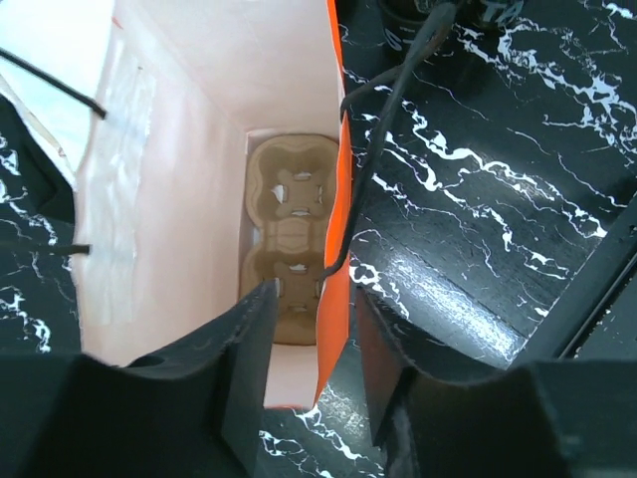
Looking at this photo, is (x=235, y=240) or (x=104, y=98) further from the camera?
(x=235, y=240)

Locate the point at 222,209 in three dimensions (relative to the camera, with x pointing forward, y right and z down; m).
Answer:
(0.360, -0.090, -0.031)

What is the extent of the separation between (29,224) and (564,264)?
631mm

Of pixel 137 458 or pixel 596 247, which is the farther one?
pixel 596 247

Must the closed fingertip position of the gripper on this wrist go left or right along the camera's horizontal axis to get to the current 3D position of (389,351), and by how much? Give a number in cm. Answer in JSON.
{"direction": "right", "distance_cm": 1.7}

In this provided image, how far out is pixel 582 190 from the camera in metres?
0.414

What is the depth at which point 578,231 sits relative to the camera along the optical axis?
41.0 cm

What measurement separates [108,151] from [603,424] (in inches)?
9.16

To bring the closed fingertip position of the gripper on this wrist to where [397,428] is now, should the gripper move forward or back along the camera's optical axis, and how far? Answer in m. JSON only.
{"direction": "back", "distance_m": 0.077}

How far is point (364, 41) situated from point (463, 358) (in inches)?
18.45

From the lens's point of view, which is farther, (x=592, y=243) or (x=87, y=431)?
(x=592, y=243)

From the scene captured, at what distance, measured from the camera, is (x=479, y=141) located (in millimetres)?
433

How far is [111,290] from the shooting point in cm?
20.6

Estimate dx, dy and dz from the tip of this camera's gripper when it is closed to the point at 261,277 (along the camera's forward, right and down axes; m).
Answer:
(0.262, -0.060, 0.017)

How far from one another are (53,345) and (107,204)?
353mm

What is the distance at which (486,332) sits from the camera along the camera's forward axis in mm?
408

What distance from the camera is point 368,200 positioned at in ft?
1.440

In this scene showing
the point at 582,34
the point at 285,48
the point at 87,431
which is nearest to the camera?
the point at 87,431

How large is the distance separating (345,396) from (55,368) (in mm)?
415

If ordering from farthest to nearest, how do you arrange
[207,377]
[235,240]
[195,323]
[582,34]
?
[582,34] > [235,240] > [195,323] > [207,377]

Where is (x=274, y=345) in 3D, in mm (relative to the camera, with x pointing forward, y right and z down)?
(386, -45, 102)

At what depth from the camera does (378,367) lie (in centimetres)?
9.5

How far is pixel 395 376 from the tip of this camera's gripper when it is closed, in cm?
7.6

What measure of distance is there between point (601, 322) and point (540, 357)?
0.071 meters

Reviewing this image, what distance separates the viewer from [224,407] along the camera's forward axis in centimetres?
7.1

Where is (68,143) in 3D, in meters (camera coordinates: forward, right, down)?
(0.450, -0.295, -0.116)

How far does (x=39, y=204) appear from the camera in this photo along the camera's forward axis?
1.483 ft
